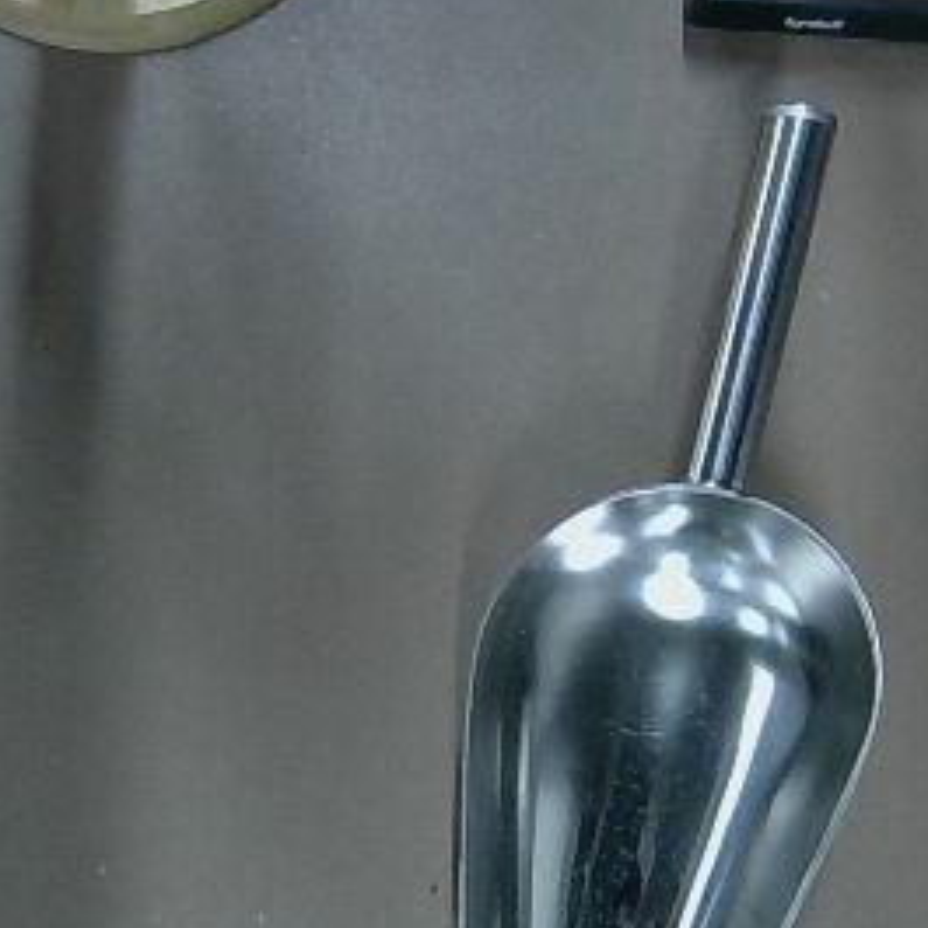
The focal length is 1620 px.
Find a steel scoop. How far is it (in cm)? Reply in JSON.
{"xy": [663, 807], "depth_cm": 39.9}
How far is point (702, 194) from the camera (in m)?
0.441
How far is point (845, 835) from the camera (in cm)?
42.4
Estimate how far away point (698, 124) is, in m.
0.443
